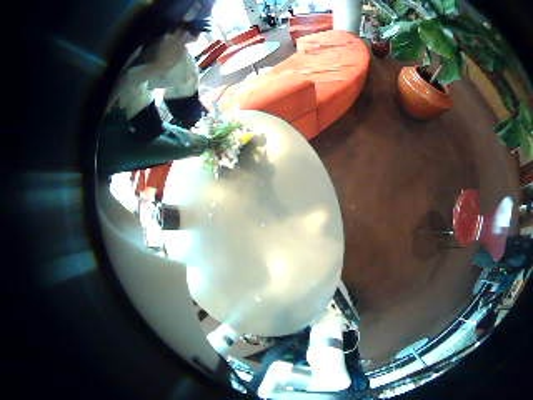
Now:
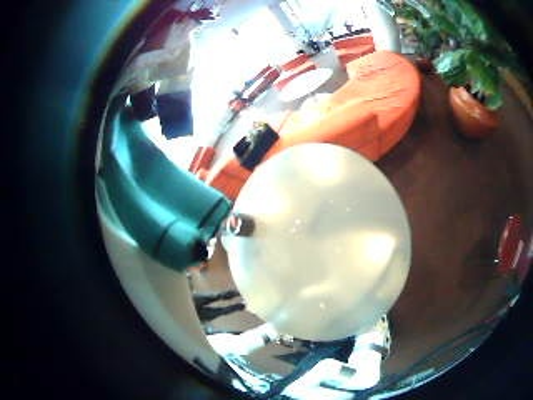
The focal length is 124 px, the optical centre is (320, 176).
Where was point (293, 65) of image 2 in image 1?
[243, 39]
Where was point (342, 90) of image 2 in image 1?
[285, 62]
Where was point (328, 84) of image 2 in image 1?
[273, 56]
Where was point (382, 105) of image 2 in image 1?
[323, 78]
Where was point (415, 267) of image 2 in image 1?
[364, 240]
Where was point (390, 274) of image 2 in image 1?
[323, 257]
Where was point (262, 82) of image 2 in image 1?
[207, 57]
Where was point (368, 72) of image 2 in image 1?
[317, 47]
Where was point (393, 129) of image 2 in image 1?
[334, 102]
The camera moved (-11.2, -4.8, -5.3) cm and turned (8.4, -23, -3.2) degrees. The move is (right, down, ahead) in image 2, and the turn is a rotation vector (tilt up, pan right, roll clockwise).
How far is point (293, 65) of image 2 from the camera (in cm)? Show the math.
In image 1: (243, 39)
Lens distortion: too large to triangulate
Estimated depth ≈ 259.9 cm
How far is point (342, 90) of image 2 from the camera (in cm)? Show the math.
In image 1: (285, 62)
Lens distortion: too large to triangulate
Estimated depth ≈ 128.6 cm
